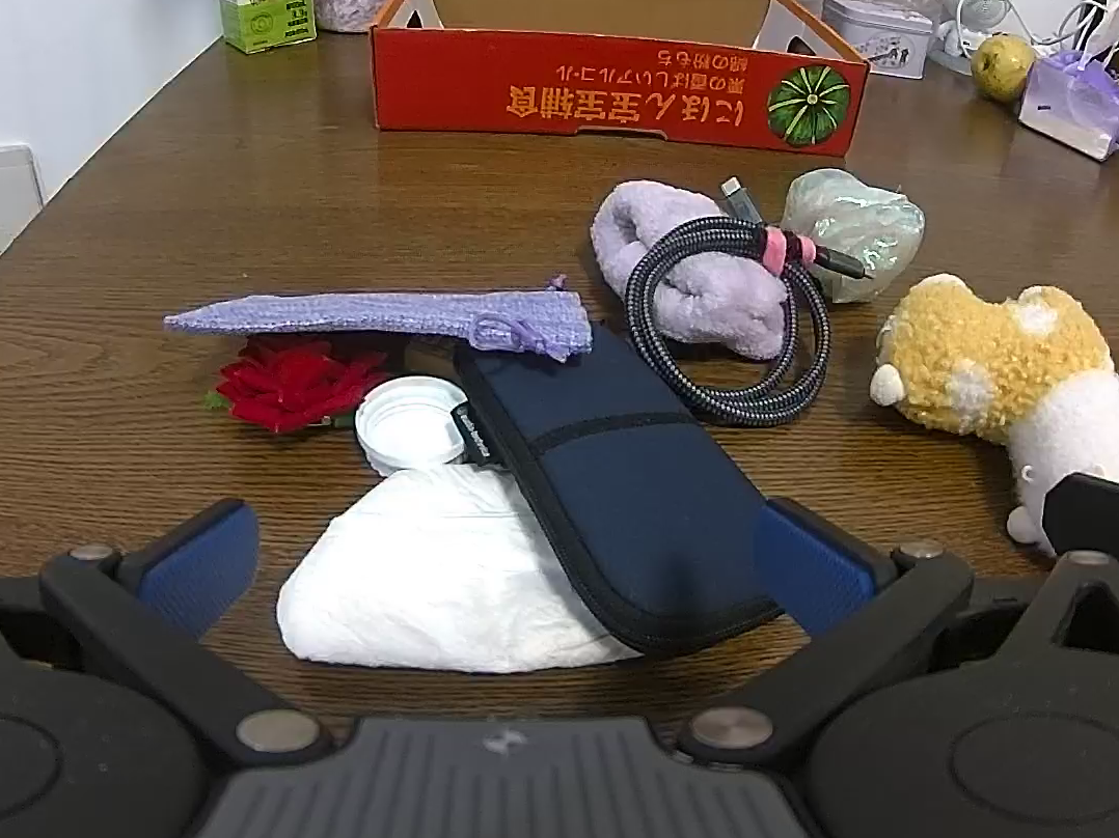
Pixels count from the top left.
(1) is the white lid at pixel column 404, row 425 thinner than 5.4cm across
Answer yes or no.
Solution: Yes
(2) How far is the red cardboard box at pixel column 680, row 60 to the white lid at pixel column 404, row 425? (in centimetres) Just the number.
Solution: 31.4
